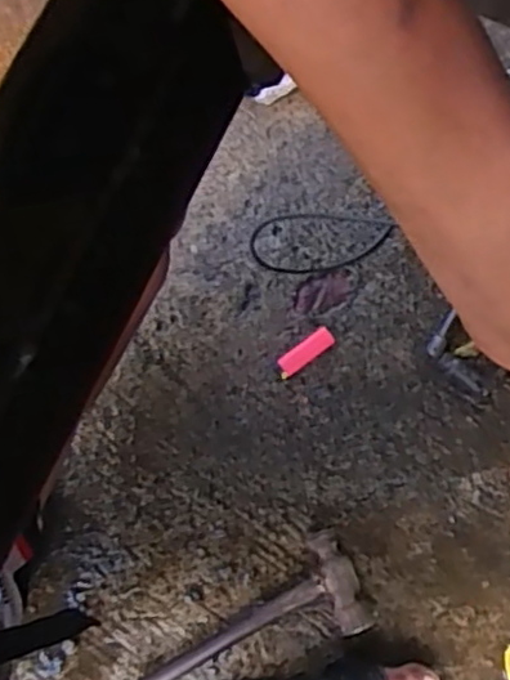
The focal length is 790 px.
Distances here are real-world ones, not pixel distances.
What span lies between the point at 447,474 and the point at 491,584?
12.4cm

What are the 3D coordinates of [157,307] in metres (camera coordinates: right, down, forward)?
(-0.109, -0.037, 0.899)

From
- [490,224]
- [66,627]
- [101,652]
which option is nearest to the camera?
[490,224]

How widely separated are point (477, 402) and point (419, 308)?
0.12 metres

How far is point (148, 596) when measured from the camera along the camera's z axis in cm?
85.2

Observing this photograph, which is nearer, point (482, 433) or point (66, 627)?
point (66, 627)

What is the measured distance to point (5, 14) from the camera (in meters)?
0.20

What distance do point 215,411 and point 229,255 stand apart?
0.18 meters

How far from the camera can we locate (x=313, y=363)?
2.885 ft

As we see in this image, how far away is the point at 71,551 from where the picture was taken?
86.7 cm

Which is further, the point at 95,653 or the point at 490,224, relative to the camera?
the point at 95,653

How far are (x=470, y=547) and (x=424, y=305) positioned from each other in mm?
271

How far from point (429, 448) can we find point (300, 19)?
0.72 metres

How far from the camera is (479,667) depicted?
2.667 feet

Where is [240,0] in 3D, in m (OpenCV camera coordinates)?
(-0.003, -0.081, 0.189)

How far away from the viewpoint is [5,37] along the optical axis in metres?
0.20

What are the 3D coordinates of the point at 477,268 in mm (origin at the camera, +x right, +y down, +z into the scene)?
(56, -18, 194)

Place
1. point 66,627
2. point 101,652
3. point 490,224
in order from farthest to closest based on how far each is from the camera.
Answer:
point 101,652 → point 66,627 → point 490,224

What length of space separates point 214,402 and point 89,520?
0.19 m

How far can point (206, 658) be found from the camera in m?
0.81

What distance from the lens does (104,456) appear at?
34.61 inches

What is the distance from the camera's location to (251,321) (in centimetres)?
89.2

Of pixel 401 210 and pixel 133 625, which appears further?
pixel 133 625
